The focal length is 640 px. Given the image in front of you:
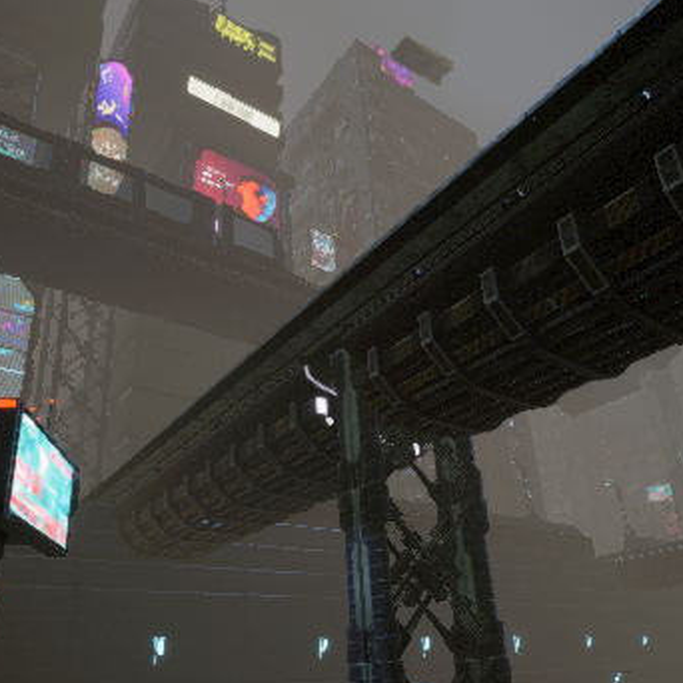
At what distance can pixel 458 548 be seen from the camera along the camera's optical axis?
40.7 ft

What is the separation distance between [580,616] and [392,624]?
28.3 m

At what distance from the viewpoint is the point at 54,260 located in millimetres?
27883

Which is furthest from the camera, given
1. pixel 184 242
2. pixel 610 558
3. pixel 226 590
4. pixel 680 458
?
pixel 680 458

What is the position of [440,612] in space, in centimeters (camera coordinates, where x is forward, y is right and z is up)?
(2753, 449, -1233)

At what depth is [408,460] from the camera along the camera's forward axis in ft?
42.9

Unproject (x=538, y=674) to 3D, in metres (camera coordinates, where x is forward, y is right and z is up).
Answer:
(29.43, 9.69, -16.39)

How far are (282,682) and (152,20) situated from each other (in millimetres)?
46282

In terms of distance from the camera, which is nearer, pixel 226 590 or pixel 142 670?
pixel 142 670

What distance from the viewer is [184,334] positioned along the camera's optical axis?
39.2 m

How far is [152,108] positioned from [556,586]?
4277 cm

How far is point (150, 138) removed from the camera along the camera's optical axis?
5123 centimetres

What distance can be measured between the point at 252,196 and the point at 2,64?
16.5 metres

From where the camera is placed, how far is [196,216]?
98.9ft

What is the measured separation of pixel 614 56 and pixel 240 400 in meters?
10.2

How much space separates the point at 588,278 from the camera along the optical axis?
8387 mm

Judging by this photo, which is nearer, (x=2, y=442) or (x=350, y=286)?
(x=2, y=442)

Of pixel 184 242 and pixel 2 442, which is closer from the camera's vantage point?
pixel 2 442

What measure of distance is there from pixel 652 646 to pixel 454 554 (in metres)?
32.1

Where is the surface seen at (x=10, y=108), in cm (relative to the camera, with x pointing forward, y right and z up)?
(4032, -1966, 1347)

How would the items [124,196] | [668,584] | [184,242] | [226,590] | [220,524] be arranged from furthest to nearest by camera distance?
1. [668,584]
2. [124,196]
3. [184,242]
4. [226,590]
5. [220,524]

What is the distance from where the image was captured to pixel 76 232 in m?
26.6

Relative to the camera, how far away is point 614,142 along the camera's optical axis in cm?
814
